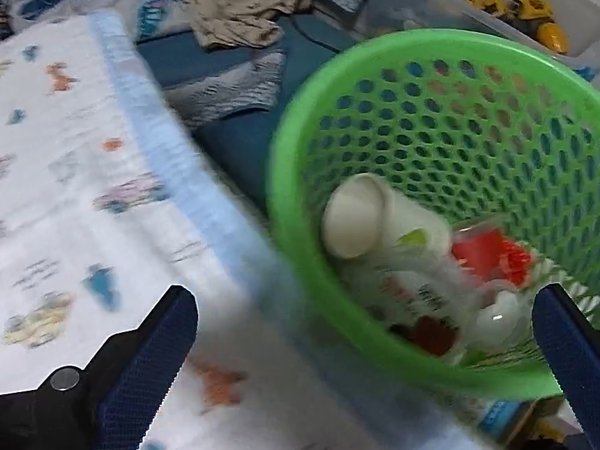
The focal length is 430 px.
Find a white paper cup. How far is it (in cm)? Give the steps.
Location: (368, 216)
Opposite edges: (384, 180), (386, 249)
Span in the image = √((386 - 384)² + (249 - 180)²) = 69 px
Real span ≈ 4.9 cm
Distance = focal length × real span / span in the image = 430 × 4.9 / 69 = 30.5 cm
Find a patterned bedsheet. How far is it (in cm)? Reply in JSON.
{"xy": [15, 219], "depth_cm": 21.3}
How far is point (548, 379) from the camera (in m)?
0.179
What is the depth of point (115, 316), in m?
0.191
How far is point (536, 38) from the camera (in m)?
0.726
